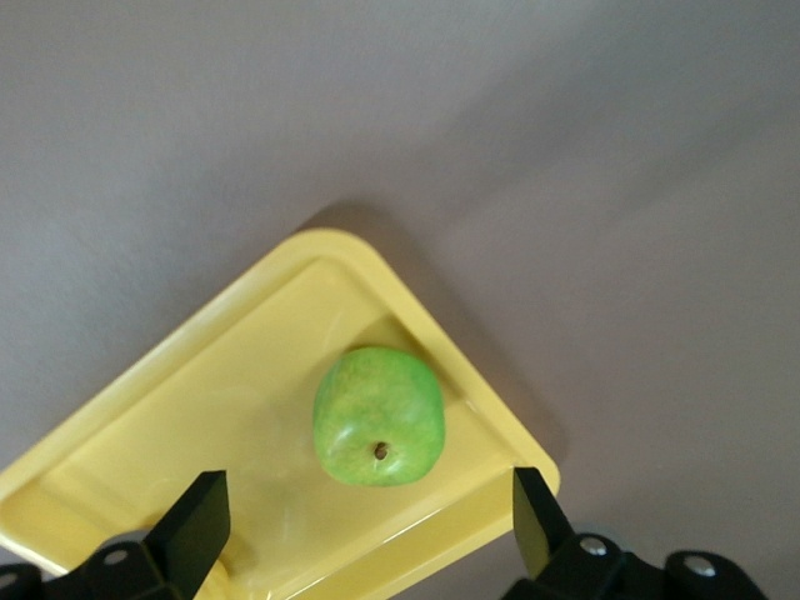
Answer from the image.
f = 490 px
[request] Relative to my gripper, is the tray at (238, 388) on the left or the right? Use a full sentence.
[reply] Aligning the TCP with the tray requires a shift to the left.
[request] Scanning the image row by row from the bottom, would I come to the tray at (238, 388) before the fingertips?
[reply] Nope.
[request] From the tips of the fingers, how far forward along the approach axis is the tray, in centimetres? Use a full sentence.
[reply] Along the gripper's pointing direction, the tray lies ahead of the fingertips by 15.6 cm.
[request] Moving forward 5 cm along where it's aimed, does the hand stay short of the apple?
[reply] Yep
